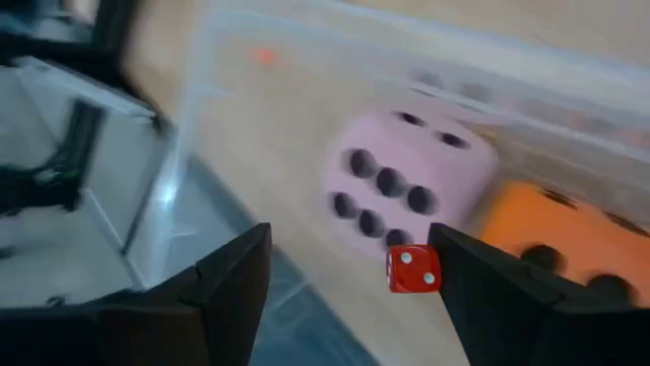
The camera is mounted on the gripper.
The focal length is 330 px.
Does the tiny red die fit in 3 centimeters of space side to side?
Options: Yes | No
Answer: Yes
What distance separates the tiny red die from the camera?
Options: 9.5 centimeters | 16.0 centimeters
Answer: 9.5 centimeters
